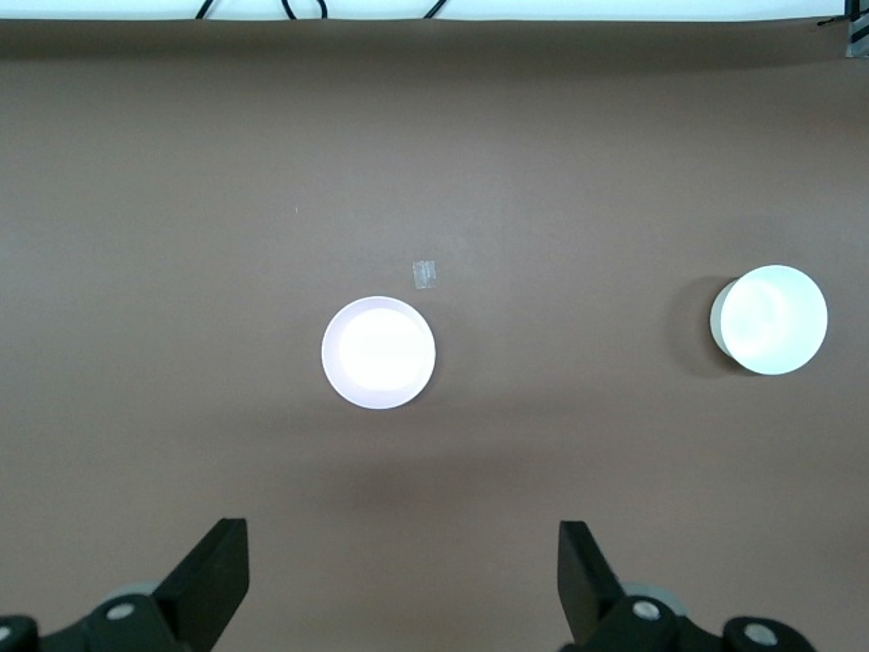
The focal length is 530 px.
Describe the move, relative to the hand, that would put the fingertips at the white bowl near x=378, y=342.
left 5.9 cm; up 1.2 cm; forward 43.6 cm
